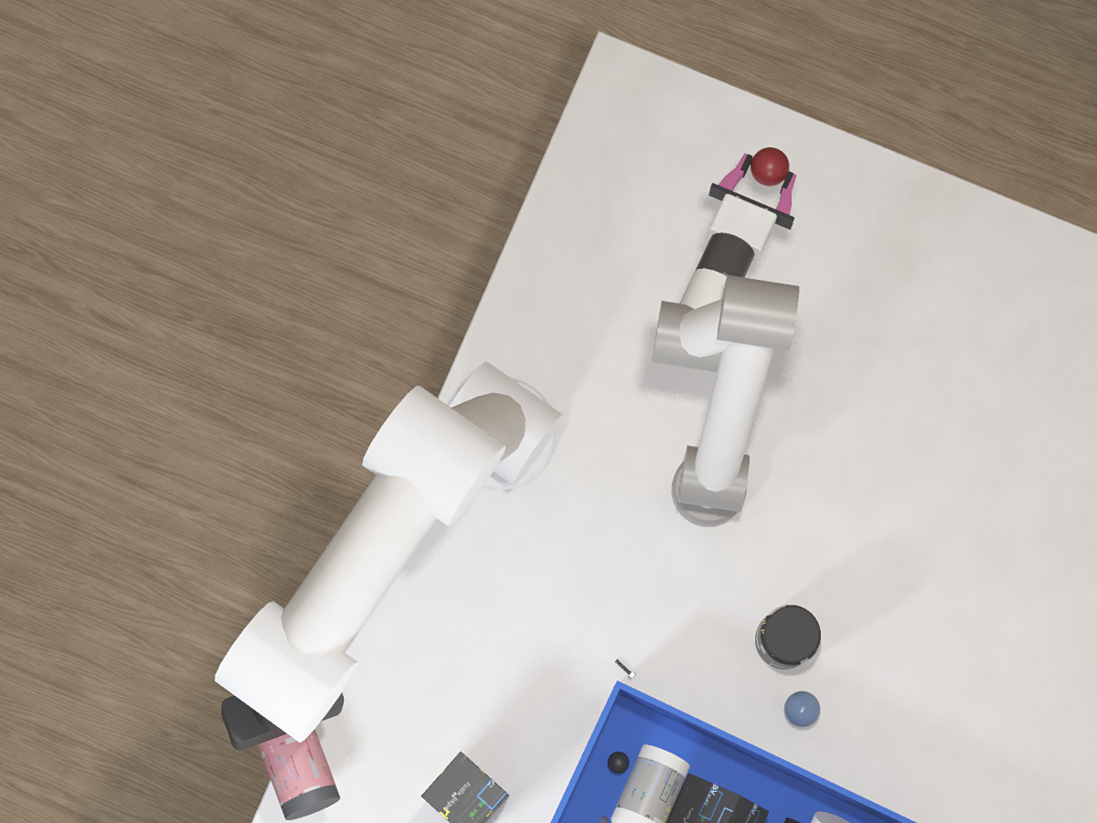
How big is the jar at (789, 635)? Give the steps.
Actual size ≈ 7.7 cm
Opposite edges: (764, 660), (811, 614)
Size in the image = √((811 − 764)² + (660 − 614)²) = 66 px
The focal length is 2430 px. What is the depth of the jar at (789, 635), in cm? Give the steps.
Depth = focal length × actual size / size in the image = 2430 × 7.7 / 66 = 283.5 cm
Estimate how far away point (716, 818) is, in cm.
277.1
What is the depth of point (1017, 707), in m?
2.887
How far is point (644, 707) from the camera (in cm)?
288.3
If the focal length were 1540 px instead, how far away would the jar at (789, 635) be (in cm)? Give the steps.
Depth = focal length × actual size / size in the image = 1540 × 7.7 / 66 = 179.7 cm
